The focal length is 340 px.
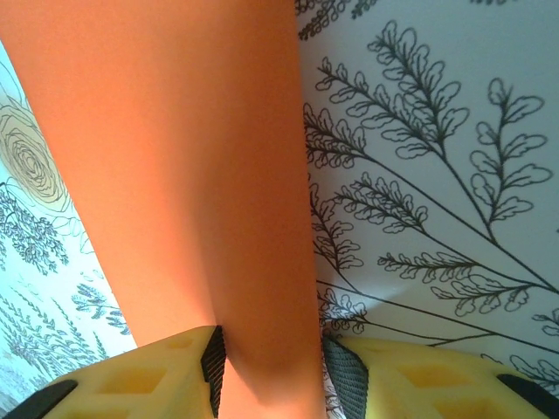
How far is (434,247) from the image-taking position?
0.064 m

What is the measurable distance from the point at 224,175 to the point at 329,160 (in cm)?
2.4

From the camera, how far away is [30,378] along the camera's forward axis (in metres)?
0.273

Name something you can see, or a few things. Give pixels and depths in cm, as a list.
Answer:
- paper (175, 131): 7.7 cm

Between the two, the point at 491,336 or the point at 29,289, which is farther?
the point at 29,289

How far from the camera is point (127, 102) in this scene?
0.262ft

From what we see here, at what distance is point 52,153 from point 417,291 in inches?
4.40

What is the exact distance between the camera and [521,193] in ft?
0.174

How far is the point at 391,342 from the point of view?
3.06 inches

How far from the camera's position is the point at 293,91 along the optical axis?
61mm

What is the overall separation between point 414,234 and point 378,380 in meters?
0.030

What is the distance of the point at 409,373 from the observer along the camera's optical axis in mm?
69

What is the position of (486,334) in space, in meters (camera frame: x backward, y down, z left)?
(-0.067, 0.025, -0.041)

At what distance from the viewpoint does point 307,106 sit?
62mm

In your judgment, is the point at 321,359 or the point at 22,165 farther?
the point at 22,165

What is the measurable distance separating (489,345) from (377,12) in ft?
0.215

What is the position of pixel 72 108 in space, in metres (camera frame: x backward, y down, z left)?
(-0.091, -0.027, 0.057)

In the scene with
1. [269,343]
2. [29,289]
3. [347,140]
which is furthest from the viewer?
[29,289]
